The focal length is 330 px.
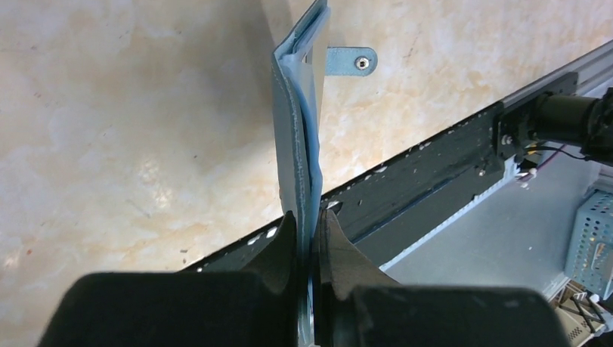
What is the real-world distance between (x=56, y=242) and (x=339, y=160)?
0.210 m

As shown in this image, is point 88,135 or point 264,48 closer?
point 88,135

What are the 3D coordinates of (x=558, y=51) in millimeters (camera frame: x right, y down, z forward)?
(346, -168, 438)

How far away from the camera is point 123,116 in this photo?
19.4 cm

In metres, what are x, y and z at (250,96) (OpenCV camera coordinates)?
(-0.039, -0.054, 0.231)

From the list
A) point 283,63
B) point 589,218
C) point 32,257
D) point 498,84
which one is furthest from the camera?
point 589,218

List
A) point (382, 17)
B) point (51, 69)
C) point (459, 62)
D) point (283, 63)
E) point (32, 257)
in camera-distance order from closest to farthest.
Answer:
point (283, 63) → point (51, 69) → point (32, 257) → point (382, 17) → point (459, 62)

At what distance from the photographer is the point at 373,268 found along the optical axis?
0.088 meters

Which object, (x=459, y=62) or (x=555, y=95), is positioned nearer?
(x=459, y=62)

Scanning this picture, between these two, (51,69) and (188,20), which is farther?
(188,20)

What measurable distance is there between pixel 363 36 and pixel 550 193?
0.515m

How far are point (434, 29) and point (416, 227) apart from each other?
212mm

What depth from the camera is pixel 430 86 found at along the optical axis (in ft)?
1.066

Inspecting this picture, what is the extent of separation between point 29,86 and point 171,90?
0.069 metres

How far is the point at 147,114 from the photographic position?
0.657 feet

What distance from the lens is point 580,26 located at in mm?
449

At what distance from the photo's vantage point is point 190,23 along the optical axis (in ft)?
0.646

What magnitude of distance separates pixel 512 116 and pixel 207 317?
47.0cm

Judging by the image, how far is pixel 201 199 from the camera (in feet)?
0.775

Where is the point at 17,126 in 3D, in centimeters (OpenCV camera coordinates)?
(-15.0, -2.4, 17.0)

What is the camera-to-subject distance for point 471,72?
353 mm

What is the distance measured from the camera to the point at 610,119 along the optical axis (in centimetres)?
35.6

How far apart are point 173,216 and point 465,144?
32.8 cm
